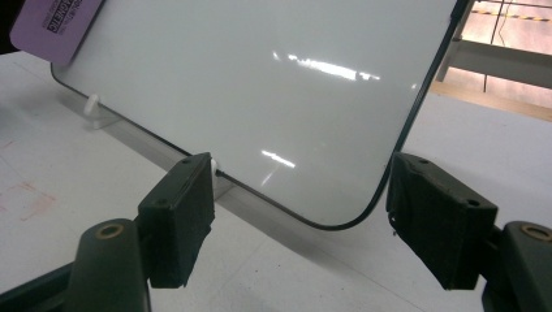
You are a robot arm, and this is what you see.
Tell me the distance between the camera and the spot at (301,198). -> 179mm
Verify: the spot at (234,77) has smaller depth from the camera than the spot at (44,17). Yes or no? -> yes
For this image, determine the depth of the spot at (471,116). -> 334mm
depth of the spot at (319,148) -> 178mm
